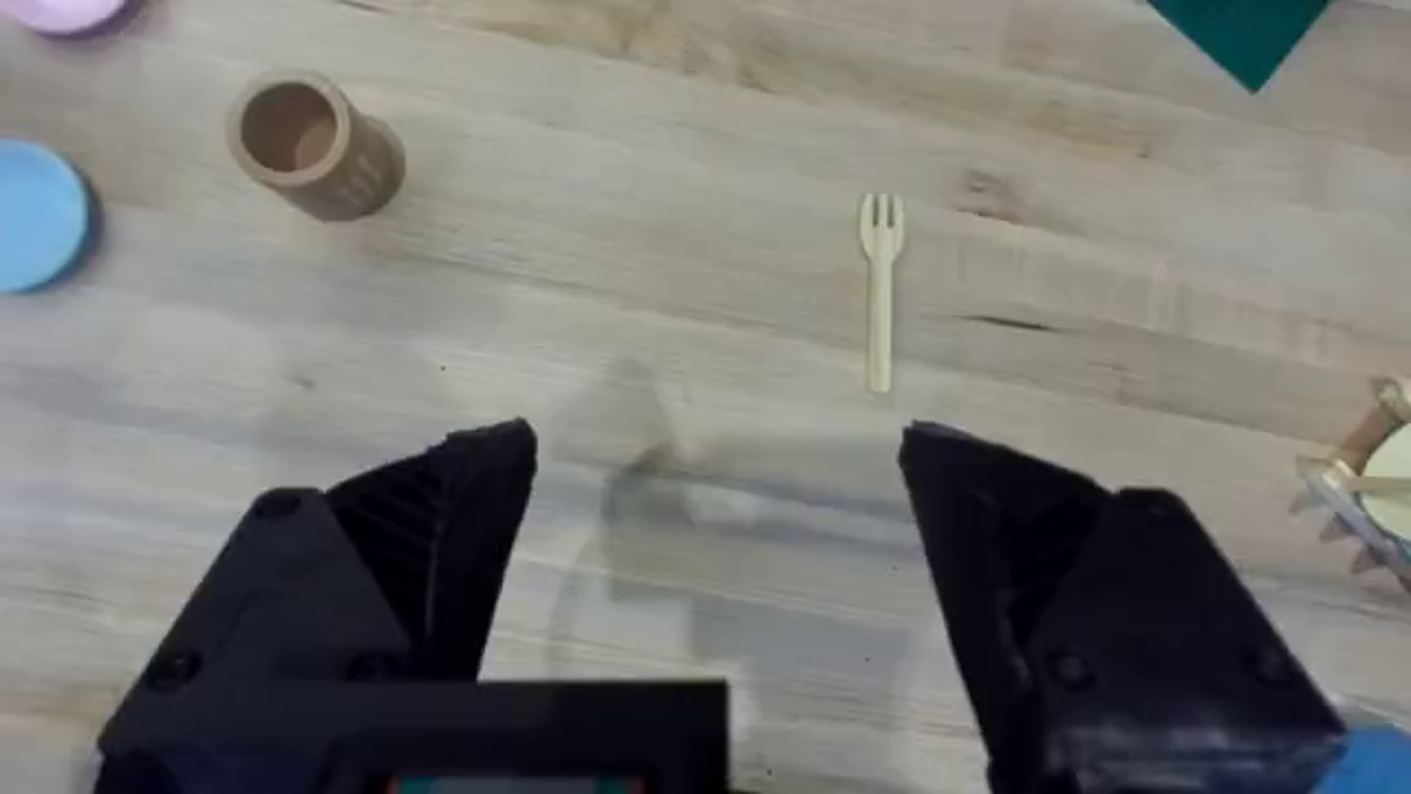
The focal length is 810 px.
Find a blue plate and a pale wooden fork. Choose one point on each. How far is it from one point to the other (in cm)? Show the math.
Blue plate: pixel (40, 184), depth: about 41.8 cm
Pale wooden fork: pixel (885, 210), depth: about 45.5 cm
Offset across the image: about 44.6 cm
Depth offset = 45.5 - 41.8 = 3.7 cm
Total distance = sqrt(offset across the image^2 + depth offset^2) = sqrt(44.6^2 + 3.7^2) = 44.8 cm
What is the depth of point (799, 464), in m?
0.442
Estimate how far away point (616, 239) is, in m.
0.444
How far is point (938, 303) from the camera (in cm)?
45.5
